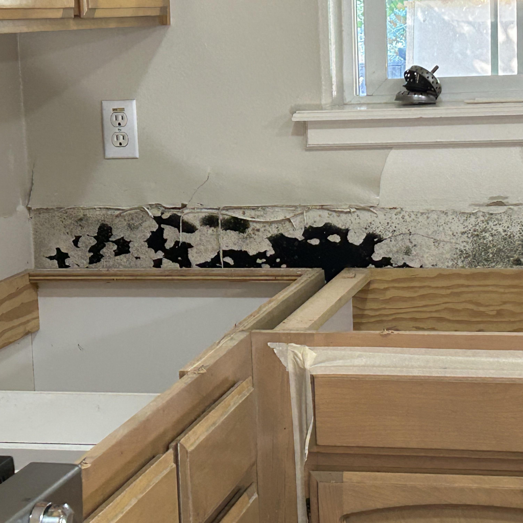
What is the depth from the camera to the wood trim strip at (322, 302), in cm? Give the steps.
Opposite edges: (294, 329), (367, 268)
Actual size across the line of sight: about 17.1 cm
Size in pixels = sqrt((367 - 294)^2 + (329 - 268)^2) = 95 px
Focal length: about 1530 px
Distance = focal length * actual size / size in pixels = 1530 * 17.1 / 95 = 275.4 cm
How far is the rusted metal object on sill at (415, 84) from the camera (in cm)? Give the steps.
Opposite edges: (397, 93), (440, 93)
Actual size across the line of sight: about 8.4 cm
Size in pixels = 440 - 397 = 43 px
Distance = focal length * actual size / size in pixels = 1530 * 8.4 / 43 = 298.9 cm
